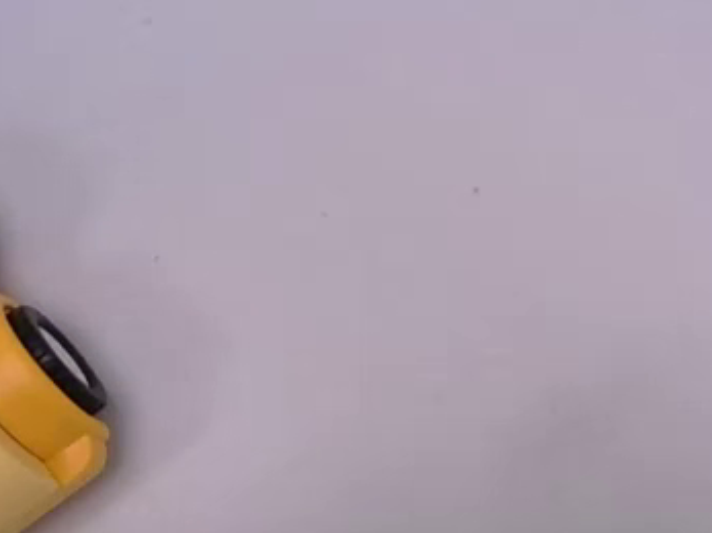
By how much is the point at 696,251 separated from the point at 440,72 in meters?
0.077

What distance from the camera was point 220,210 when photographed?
19.7 centimetres

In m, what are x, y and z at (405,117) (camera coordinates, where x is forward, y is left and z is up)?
(0.203, -0.013, 0.036)

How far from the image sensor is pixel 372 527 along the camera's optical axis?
0.173 meters

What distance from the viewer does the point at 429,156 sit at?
199mm

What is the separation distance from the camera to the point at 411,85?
20.6cm

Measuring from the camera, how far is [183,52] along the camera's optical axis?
8.27 inches

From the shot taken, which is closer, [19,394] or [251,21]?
[19,394]

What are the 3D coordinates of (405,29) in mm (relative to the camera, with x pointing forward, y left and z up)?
(210, -13, 59)

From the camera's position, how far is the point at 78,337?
7.42 inches

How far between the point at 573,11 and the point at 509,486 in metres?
0.123

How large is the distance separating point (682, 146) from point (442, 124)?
6.1 cm

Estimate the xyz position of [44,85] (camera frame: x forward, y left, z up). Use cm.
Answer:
(20.8, 7.4, 4.3)

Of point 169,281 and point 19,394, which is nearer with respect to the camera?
point 19,394

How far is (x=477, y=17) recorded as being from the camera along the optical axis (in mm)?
211

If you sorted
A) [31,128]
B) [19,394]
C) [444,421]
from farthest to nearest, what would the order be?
[31,128] > [444,421] > [19,394]

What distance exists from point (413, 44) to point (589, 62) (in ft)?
0.148

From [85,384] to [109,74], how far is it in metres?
0.081

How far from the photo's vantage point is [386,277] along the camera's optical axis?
0.624ft

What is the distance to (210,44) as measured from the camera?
0.210m

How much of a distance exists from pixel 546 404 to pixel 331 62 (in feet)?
0.326

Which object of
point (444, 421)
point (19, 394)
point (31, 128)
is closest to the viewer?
point (19, 394)

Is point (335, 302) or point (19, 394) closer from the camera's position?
point (19, 394)
